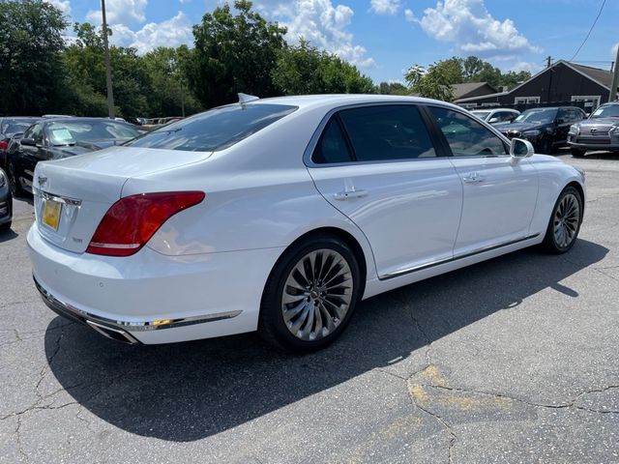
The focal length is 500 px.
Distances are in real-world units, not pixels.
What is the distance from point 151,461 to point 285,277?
3.89 feet

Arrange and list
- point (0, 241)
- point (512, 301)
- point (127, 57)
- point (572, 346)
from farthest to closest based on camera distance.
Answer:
point (127, 57) > point (0, 241) > point (512, 301) > point (572, 346)

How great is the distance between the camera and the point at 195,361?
321 cm

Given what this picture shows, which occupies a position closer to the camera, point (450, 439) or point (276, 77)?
point (450, 439)

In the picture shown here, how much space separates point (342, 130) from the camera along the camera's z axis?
3.46m

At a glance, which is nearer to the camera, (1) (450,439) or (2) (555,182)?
(1) (450,439)

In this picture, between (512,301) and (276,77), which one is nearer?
(512,301)

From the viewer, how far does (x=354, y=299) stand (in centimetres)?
339

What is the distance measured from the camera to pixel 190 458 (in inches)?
91.4

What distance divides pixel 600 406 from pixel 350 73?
132 feet

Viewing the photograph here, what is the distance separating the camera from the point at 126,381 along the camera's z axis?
297cm

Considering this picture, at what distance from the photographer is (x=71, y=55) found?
53188 millimetres

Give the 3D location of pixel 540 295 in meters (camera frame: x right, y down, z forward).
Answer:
(1.96, 0.54, 4.23)

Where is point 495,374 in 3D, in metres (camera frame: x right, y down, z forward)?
(1.12, 0.86, 3.00)

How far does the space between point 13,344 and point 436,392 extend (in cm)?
285

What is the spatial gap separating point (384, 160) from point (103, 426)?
8.00ft

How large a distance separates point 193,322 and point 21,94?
3261cm

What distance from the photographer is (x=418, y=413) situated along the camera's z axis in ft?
8.68

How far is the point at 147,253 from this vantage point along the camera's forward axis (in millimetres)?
2543

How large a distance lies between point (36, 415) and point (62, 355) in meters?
0.68

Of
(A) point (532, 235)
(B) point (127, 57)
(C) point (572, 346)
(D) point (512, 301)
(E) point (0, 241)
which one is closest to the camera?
(C) point (572, 346)

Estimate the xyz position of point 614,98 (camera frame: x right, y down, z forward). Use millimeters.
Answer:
(15268, -6702, 24875)

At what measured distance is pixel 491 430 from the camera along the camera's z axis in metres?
2.50
